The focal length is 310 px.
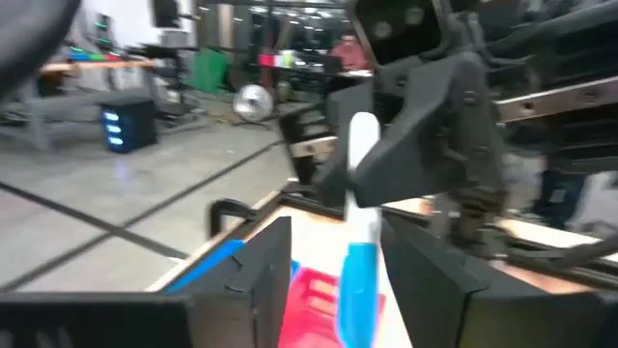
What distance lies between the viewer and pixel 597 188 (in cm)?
199.3

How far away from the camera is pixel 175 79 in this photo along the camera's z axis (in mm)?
4295

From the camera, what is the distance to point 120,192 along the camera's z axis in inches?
95.24

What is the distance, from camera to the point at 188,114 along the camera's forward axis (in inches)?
168.85

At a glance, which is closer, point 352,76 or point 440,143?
point 440,143

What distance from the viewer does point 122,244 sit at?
1.84 metres

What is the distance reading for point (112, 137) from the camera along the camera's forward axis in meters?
3.11

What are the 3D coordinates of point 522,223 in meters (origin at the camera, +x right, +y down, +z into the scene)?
(0.450, 0.099, 0.658)

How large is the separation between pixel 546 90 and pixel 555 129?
0.02 meters

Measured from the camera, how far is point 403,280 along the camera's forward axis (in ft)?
0.29

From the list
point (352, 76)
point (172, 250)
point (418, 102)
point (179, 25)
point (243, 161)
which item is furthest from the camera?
point (179, 25)

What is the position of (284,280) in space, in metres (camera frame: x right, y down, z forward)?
(-0.008, 0.030, 0.089)

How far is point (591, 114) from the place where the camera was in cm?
13.0

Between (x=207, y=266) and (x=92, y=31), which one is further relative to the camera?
(x=92, y=31)

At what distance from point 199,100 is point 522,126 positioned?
18.246ft

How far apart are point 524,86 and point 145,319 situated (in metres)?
0.16

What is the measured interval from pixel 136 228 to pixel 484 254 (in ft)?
6.75

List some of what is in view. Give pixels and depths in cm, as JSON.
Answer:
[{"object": "held marker", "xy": [360, 280], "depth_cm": 10.8}, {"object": "blue-and-white marker", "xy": [359, 261], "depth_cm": 10.8}]
